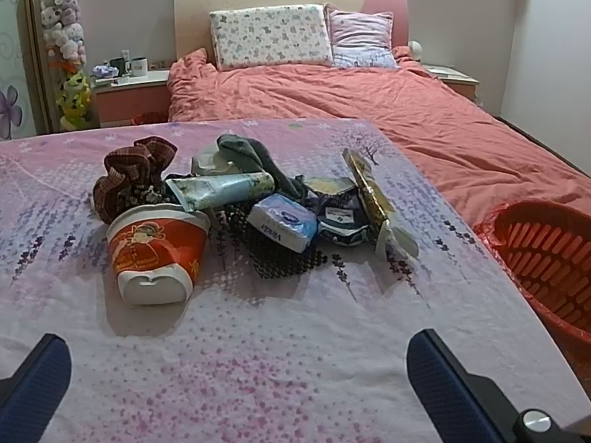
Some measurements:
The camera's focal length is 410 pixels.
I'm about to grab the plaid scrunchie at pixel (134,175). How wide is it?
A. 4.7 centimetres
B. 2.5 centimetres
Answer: A. 4.7 centimetres
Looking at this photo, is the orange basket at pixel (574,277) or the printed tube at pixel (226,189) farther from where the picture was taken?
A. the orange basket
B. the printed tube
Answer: A. the orange basket
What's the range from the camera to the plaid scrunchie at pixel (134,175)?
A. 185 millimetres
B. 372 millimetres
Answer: B. 372 millimetres
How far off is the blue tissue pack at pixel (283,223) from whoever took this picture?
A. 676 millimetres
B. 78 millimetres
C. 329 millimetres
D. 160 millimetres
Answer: C. 329 millimetres
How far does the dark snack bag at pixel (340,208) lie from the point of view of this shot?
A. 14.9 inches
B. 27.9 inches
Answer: A. 14.9 inches
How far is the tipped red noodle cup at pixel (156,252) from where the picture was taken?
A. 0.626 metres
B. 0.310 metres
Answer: B. 0.310 metres
